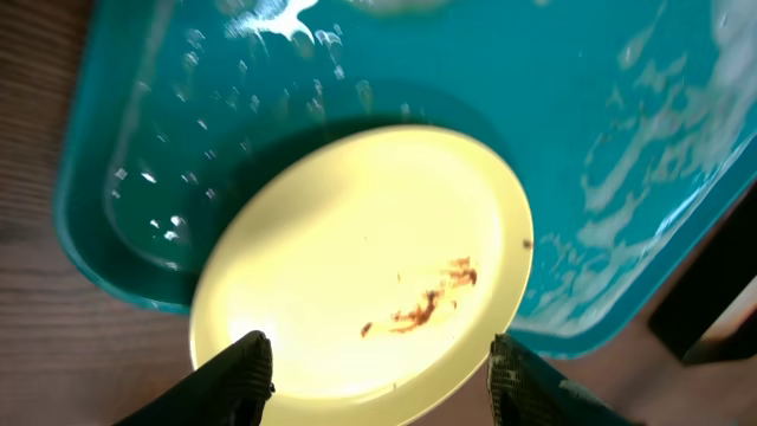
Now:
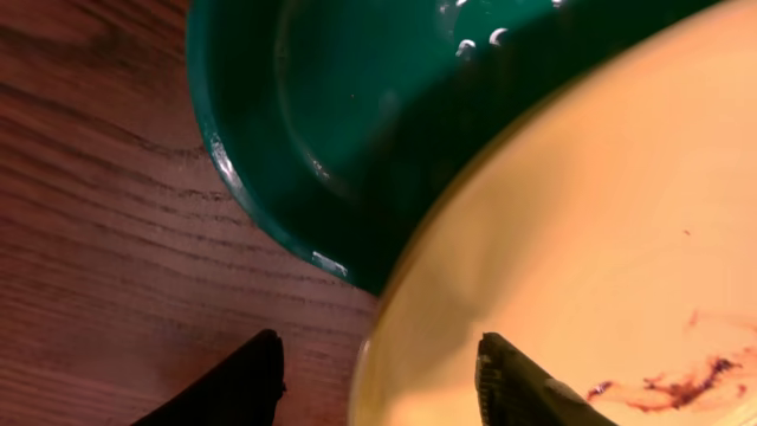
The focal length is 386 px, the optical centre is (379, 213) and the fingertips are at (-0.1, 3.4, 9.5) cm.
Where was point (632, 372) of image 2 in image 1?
[379, 313]
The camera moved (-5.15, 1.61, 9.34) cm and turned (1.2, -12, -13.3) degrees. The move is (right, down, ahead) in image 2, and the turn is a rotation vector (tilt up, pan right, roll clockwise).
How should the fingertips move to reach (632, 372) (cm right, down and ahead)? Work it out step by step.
In image 1: (379, 313)
Lens distortion: small
Corrected for the turn = (379, 313) rotated by (-1.2, 12, 13.3) degrees = (436, 330)
Parallax in x = 436 - 632 = -196 px
Pixels from centre = 436 - 379 = 57 px
Depth = (focal length * move right - pixels from centre * move ahead) / parallax = (386 * (-5.15) - 57 * 9.34) / (-196) = (-1987.9 - 532.38) / (-196) = -2520.28 / (-196) = 12.9 cm
Right of the camera: about 8.6 cm
Down from the camera: about 5.4 cm
Offset = (right, down, depth) - fingertips = (8.6, 5.4, 12.9) - (-0.1, 3.4, 9.5) = (8.7, 2.0, 3.4) cm
If I closed now, would that point be between the fingertips? no
